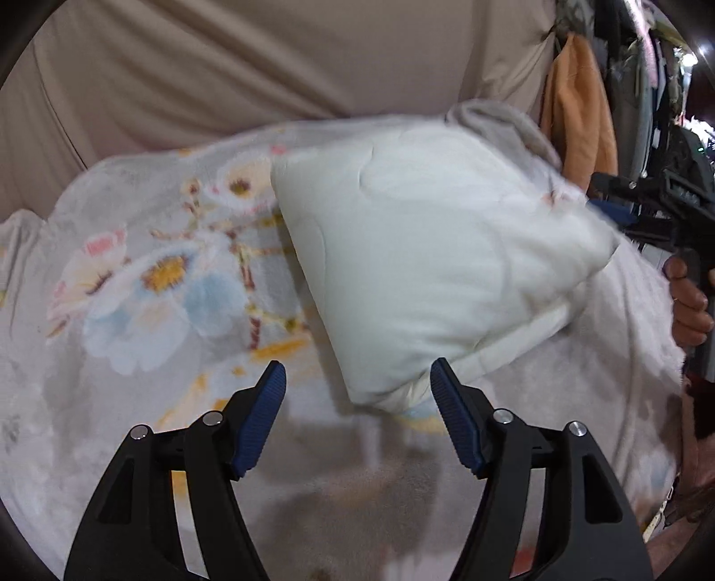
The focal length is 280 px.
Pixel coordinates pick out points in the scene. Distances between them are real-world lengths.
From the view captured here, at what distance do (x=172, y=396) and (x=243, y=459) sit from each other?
171mm

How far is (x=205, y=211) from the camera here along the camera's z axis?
14.02 inches

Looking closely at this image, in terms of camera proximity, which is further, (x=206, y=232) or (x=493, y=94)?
(x=493, y=94)

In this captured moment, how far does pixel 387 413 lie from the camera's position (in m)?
0.187

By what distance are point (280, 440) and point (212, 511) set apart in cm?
14.3

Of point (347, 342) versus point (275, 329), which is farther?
point (275, 329)

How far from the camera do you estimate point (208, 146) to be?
46.6 centimetres

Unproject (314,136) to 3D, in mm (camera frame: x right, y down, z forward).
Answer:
(-78, -311, 479)

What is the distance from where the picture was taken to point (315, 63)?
0.415 metres

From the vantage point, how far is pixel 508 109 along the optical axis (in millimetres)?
507

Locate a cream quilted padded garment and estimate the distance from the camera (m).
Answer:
[428, 277], 0.152 m

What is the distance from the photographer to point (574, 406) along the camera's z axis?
0.180m

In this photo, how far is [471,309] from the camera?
0.493ft

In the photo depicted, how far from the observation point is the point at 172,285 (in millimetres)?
259

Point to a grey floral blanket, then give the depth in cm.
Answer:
[148,286], 25.7 cm

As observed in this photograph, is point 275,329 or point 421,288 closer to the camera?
point 421,288

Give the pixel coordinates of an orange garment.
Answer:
(576, 116)

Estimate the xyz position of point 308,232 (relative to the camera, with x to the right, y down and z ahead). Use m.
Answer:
(-0.033, -0.045, 0.196)

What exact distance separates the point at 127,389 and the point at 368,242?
24.6 centimetres

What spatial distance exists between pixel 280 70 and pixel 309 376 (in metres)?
0.556
